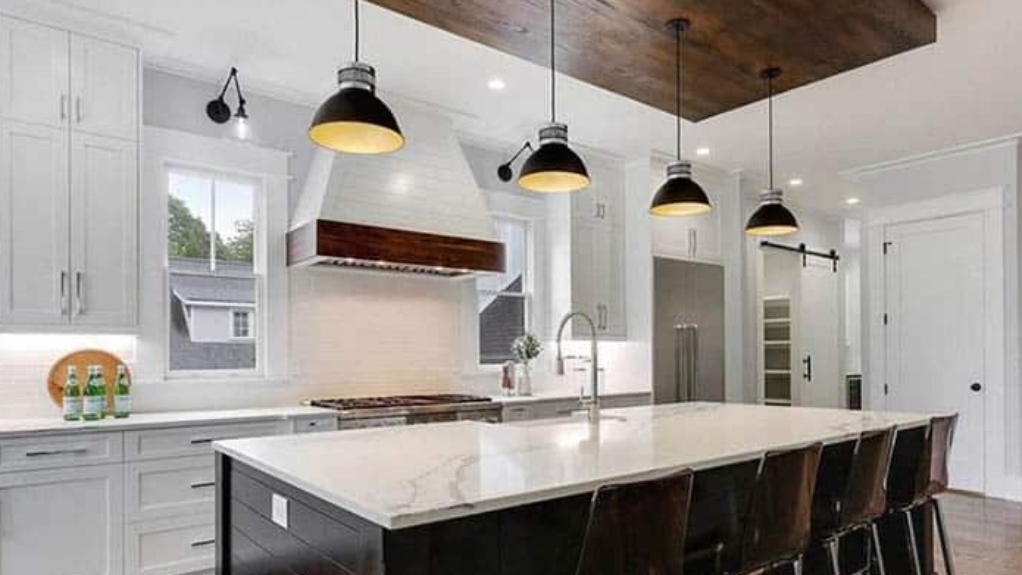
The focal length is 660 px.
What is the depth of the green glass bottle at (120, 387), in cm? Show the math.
Edges: (122, 363), (121, 418)
Real size ≈ 30.1 cm
Size in the image = √((122 − 121)² + (418 − 363)²) = 55 px
Distance = focal length × real size ÷ size in the image = 660 × 30.1 ÷ 55 = 361.2 cm
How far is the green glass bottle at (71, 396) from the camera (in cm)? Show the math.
Edges: (71, 365), (72, 420)
Real size ≈ 29.2 cm
Size in the image = √((72 − 71)² + (420 − 365)²) = 55 px
Distance = focal length × real size ÷ size in the image = 660 × 29.2 ÷ 55 = 350.4 cm
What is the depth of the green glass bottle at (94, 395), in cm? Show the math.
Edges: (95, 364), (94, 420)
Real size ≈ 30.3 cm
Size in the image = √((95 − 94)² + (420 − 364)²) = 56 px
Distance = focal length × real size ÷ size in the image = 660 × 30.3 ÷ 56 = 357.1 cm
